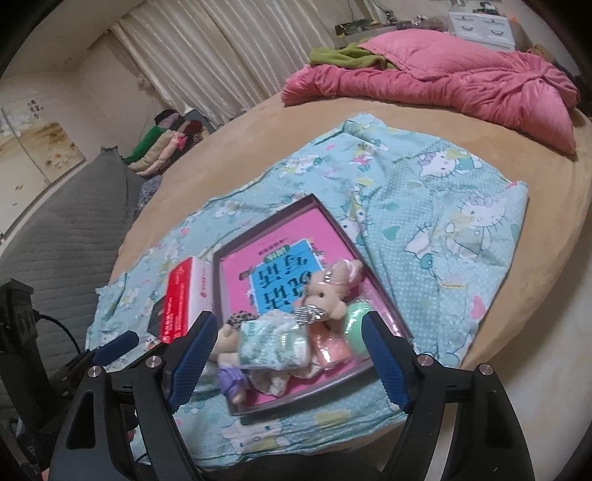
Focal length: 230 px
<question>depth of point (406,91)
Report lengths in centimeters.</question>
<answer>Point (406,91) sits about 47.8 centimeters away.</answer>
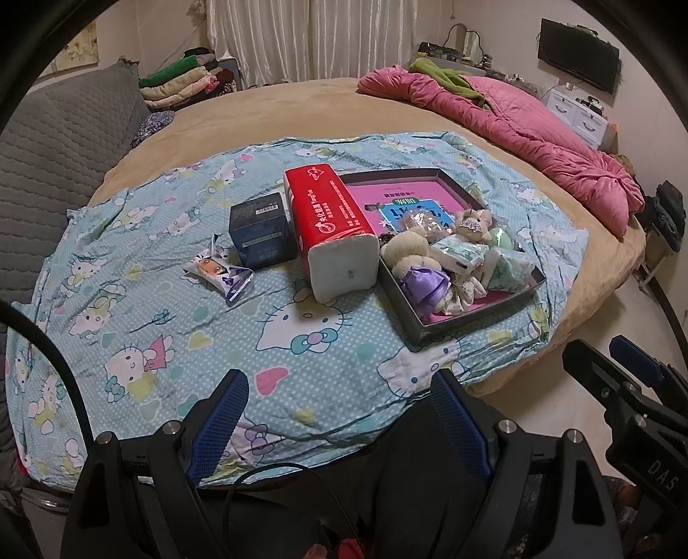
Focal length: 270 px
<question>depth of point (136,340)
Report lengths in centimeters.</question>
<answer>Point (136,340) sits about 26.7 centimeters away.</answer>
